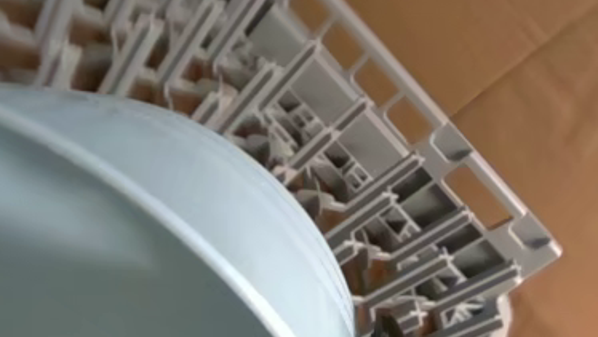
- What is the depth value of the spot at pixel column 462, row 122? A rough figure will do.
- 467 mm
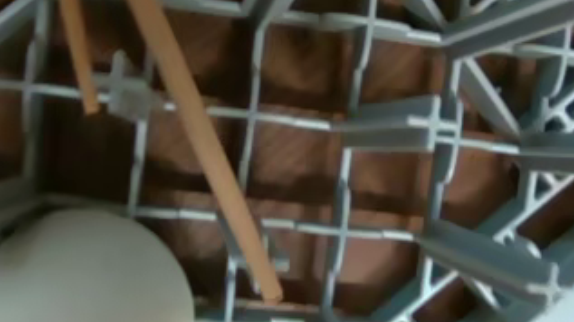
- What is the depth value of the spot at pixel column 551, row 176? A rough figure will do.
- 229 mm
